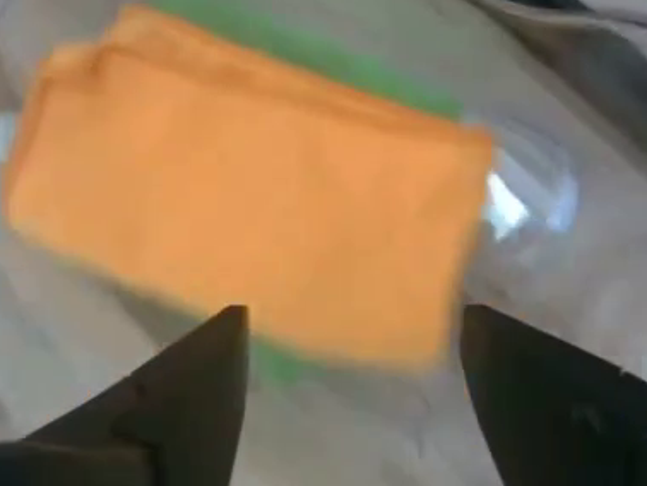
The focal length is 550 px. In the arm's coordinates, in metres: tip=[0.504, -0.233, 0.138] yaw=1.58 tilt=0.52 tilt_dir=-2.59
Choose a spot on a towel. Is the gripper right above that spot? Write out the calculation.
Towel: pixel (237, 183)
Going straight down, the gripper lands at: (404, 300)
Offset right in the image ≈ -0.066 m
Offset up in the image ≈ 0.045 m
Image right, in the arm's axes = (cos(yaw), sin(yaw)) = (cos(1.58), sin(1.58)) = (-0.009, 1.000)
Image up, in the arm's axes = (-sin(yaw), cos(yaw)) = (-1.000, -0.009)
Move = offset right × image right + offset up × image up = -0.066 × (-0.009, 1.000) + 0.045 × (-1.000, -0.009) = (-0.044, -0.066) m
Target = tip + move = (0.504, -0.233) + (-0.044, -0.066) = (0.460, -0.299) m
Distance to move = √((-0.044)² + (-0.066)²) = 0.079 m
Lined up (within 0.02 m)? 0.079 ≥ 0.02, so no
